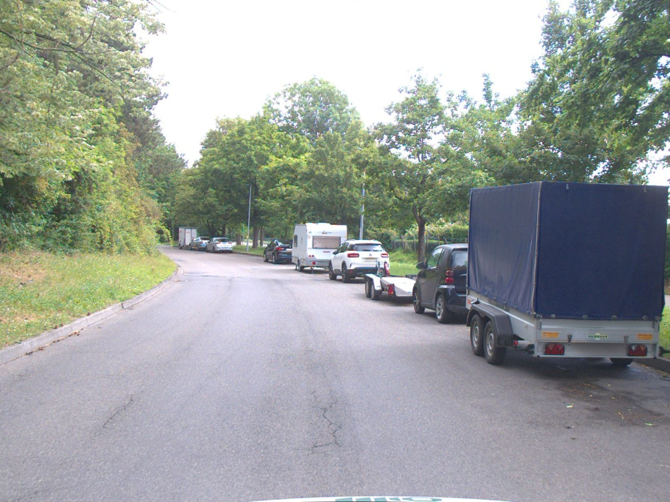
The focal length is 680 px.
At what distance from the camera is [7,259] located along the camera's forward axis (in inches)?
619

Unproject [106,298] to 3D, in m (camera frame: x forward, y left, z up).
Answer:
(15.31, 5.13, -1.02)

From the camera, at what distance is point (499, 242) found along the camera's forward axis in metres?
9.54

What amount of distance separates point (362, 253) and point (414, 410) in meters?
20.3

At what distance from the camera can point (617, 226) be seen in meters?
7.94

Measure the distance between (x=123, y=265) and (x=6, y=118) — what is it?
14727mm

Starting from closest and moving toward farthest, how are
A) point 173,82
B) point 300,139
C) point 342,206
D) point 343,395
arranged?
1. point 343,395
2. point 173,82
3. point 342,206
4. point 300,139

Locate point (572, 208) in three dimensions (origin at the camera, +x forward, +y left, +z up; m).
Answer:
(7.88, -2.79, 0.48)

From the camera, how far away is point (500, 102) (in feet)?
77.8

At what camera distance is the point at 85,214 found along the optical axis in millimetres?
22147

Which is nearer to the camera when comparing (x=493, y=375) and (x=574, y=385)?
(x=574, y=385)

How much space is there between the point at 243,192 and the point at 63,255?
48.3m

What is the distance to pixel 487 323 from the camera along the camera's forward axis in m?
9.57

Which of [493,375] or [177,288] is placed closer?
[493,375]

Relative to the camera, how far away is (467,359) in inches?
364

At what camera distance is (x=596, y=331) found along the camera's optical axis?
8.01 meters

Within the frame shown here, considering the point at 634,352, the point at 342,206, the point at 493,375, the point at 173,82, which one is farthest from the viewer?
the point at 342,206

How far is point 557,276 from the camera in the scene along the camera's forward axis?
7887 mm

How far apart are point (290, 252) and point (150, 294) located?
84.8 ft

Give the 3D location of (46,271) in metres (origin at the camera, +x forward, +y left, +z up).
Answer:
(16.98, 7.16, -0.49)

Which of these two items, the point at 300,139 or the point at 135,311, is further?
the point at 300,139

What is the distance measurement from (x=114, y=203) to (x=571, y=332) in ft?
73.7

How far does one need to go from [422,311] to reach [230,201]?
54.7 m
